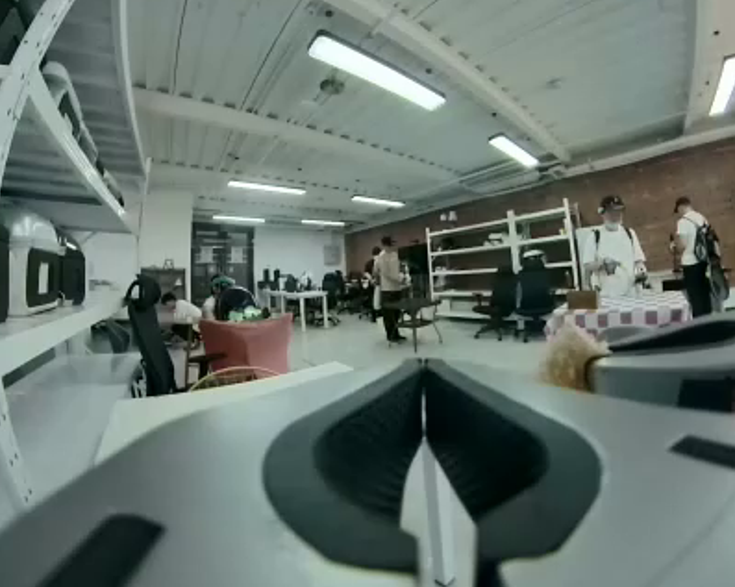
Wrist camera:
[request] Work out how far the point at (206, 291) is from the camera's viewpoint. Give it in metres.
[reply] 5.66 m
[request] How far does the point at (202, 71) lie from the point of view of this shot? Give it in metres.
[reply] 1.87 m
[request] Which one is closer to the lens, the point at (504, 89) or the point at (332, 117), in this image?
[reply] The point at (504, 89)
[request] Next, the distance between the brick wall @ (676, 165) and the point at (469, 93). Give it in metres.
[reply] 3.63 m
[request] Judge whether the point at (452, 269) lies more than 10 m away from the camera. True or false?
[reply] False
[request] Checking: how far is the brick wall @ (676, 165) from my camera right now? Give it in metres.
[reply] 2.33 m
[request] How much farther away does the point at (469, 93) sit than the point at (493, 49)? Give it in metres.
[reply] 0.65 m
